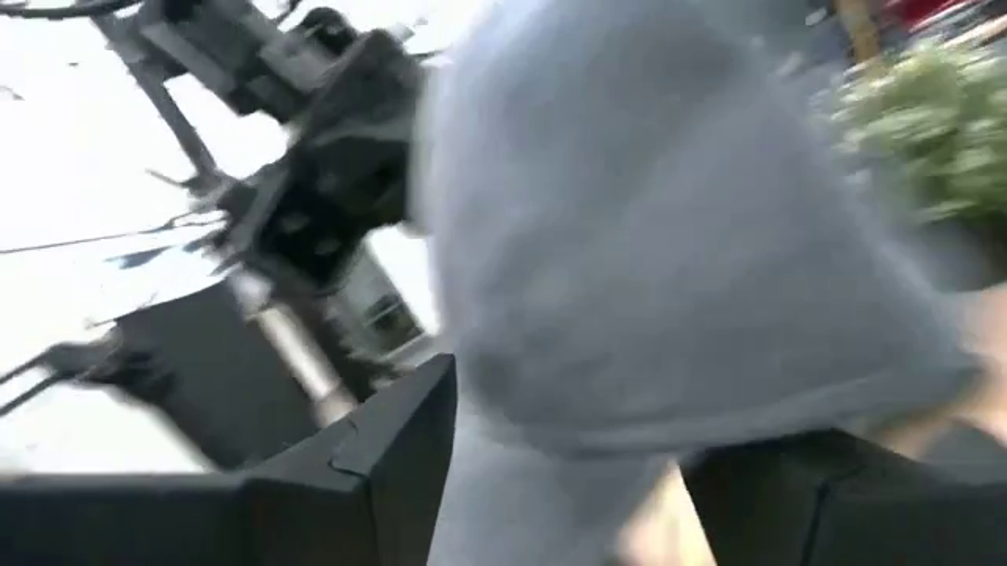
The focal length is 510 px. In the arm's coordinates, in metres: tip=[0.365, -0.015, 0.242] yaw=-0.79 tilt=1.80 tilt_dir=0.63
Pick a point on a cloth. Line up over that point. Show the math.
Cloth: pixel (689, 312)
Where the gripper would land: (554, 371)
Offset right in the picture: about 0.025 m
Offset up in the picture: about -0.027 m (measured in the arm's xy plane; from this camera angle, the point appears above the landing spot)
Picture right, in the arm's axes = (cos(yaw), sin(yaw)) = (cos(-0.79), sin(-0.79)) = (0.704, -0.710)
Picture up, in the arm's axes = (-sin(yaw), cos(yaw)) = (0.710, 0.704)
Move = offset right * picture right + offset up * picture up = 0.025 * (0.704, -0.710) + (-0.027) * (0.710, 0.704) = (-0.002, -0.037) m
Target = tip + move = (0.365, -0.015) + (-0.002, -0.037) = (0.363, -0.052) m
Length of the move = sqrt((-0.002)^2 + (-0.037)^2) = 0.037 m
Lined up before moving (within 0.02 m)? 0.037 >= 0.02, so no
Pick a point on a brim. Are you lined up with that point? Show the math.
Brim: pixel (540, 505)
Where the gripper would land: (554, 371)
Offset right in the picture: about -0.020 m
Offset up in the picture: about 0.006 m (measured in the arm's xy plane; from this camera angle, the point appears below the landing spot)
Picture right, in the arm's axes = (cos(yaw), sin(yaw)) = (cos(-0.79), sin(-0.79)) = (0.704, -0.710)
Picture up, in the arm's axes = (-sin(yaw), cos(yaw)) = (0.710, 0.704)
Move = offset right * picture right + offset up * picture up = -0.020 * (0.704, -0.710) + 0.006 * (0.710, 0.704) = (-0.010, 0.018) m
Target = tip + move = (0.365, -0.015) + (-0.010, 0.018) = (0.355, 0.003) m
Length of the move = sqrt((-0.010)^2 + 0.018^2) = 0.021 m
Lined up (within 0.02 m)? 0.021 >= 0.02, so no
